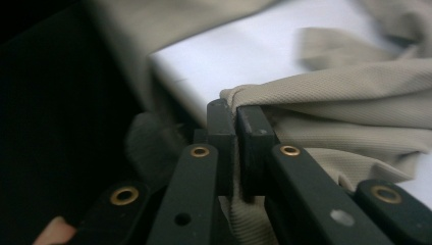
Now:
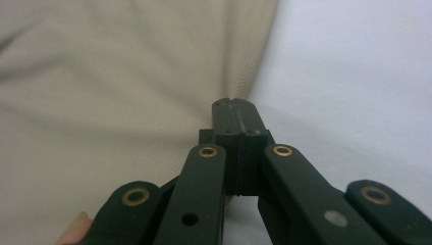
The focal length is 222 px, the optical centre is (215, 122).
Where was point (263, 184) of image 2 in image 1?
on the gripper
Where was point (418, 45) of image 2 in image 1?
out of view
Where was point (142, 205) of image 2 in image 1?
on the gripper
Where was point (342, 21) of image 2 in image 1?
out of view
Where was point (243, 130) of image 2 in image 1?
on the gripper
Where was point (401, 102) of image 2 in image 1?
out of view
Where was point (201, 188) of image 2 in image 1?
on the gripper
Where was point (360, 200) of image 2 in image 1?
on the gripper
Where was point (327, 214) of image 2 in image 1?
on the gripper
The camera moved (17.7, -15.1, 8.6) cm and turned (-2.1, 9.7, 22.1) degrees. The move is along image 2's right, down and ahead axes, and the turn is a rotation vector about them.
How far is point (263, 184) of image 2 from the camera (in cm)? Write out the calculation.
In image 1: it moves with the camera, so can't triangulate
Estimated depth ≈ 7.9 cm
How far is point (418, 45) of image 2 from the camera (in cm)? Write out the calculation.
In image 1: out of view, so can't triangulate
Estimated depth ≈ 13.1 cm
